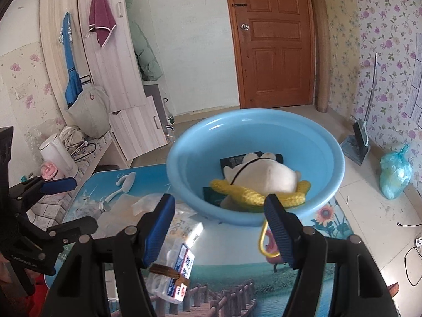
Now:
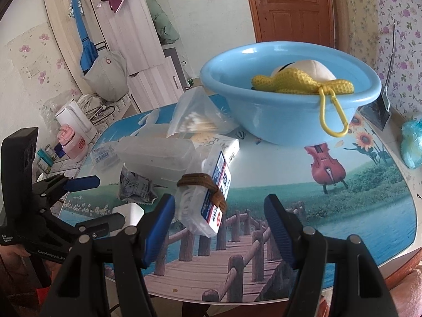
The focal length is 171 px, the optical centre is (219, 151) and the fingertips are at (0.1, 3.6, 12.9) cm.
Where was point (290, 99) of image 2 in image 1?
[238, 219]
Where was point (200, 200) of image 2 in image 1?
[166, 285]
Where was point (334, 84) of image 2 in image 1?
[283, 200]
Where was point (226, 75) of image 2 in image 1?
[194, 154]
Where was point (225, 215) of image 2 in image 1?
[189, 286]
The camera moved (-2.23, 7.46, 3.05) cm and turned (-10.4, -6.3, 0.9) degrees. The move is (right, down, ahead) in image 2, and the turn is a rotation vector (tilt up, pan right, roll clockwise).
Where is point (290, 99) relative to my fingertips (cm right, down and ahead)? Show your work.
Same point in image 1: (238, 219)
Lens distortion: too large to triangulate
Depth: about 12.1 cm
Right of the camera: about 5.5 cm
Down from the camera: about -4.0 cm
Offset = (right, down, depth) - fingertips = (5.5, -4.0, 12.1) - (0.1, 3.6, 12.9) = (5.4, -7.6, -0.8) cm
Between the fingers? no
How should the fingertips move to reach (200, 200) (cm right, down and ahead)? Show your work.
Same point in image 1: (166, 285)
Lens distortion: too large to triangulate
Depth: about 12.6 cm
Right of the camera = (x - centre x) * depth / focal length = (200 - 219) * 12.6 / 171 = -1.4 cm
Down from the camera = (y - centre y) * depth / focal length = (200 - 151) * 12.6 / 171 = 3.6 cm
Offset = (right, down, depth) - fingertips = (-1.4, 3.6, 12.6) - (0.1, 3.6, 12.9) = (-1.5, 0.0, -0.3) cm
Between the fingers? yes
